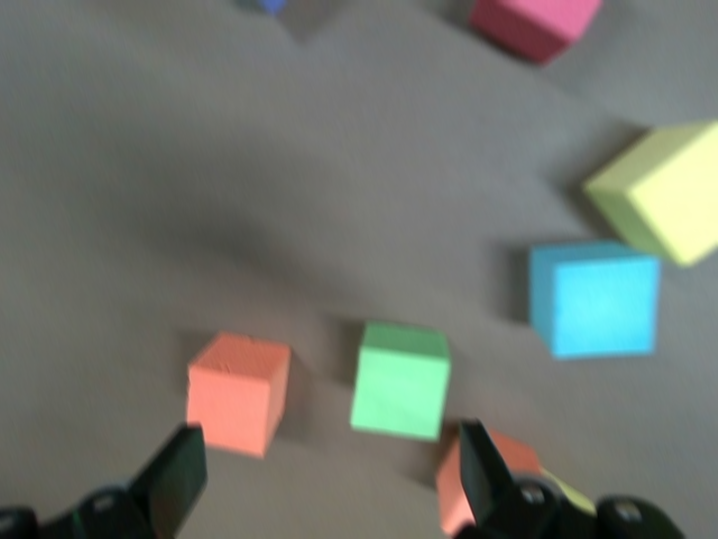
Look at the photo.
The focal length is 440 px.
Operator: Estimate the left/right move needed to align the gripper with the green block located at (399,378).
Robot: Right by 3.7 centimeters
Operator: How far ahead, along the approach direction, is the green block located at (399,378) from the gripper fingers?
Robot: 11.7 centimeters
